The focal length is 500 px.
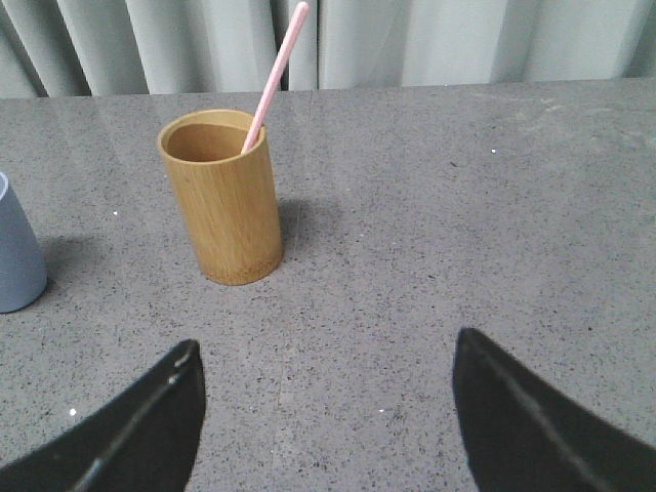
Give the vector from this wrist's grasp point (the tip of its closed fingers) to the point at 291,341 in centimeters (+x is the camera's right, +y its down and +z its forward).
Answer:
(-2.9, 5.3, 28.0)

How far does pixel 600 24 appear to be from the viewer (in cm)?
66.3

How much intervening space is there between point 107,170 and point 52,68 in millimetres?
238

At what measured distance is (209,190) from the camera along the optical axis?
367 millimetres

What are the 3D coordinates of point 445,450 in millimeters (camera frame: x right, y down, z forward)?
(78, 140, 328)

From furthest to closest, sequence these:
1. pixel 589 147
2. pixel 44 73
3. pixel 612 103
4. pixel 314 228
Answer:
pixel 44 73 → pixel 612 103 → pixel 589 147 → pixel 314 228

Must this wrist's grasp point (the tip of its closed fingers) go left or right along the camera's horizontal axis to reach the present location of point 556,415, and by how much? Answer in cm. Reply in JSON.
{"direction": "right", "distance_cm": 3.2}

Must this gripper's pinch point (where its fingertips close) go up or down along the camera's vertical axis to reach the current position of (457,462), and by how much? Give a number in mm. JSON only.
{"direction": "down", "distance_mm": 113}

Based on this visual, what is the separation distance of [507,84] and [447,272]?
0.370 meters

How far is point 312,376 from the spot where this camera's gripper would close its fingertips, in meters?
0.266

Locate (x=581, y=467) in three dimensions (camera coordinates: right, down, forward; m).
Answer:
(0.032, 0.029, 0.063)

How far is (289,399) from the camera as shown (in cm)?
36.0

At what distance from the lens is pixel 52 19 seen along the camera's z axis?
68.1cm

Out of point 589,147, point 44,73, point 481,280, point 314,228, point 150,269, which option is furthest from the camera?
point 44,73

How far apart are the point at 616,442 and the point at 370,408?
0.975 feet

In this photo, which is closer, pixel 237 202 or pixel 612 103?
pixel 237 202

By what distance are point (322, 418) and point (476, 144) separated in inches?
14.94

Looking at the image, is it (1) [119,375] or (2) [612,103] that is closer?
(1) [119,375]

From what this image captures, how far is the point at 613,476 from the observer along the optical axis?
0.200ft

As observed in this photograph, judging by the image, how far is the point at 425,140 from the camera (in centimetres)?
60.0

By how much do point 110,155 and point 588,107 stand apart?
591 mm

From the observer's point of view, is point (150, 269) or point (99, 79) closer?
point (150, 269)

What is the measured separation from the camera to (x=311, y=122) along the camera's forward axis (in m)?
0.643

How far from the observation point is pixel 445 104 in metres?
0.661

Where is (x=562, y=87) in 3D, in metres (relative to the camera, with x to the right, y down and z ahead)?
(0.317, -0.195, 0.679)

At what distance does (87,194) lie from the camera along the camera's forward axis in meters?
0.551

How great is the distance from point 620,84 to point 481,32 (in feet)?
0.660
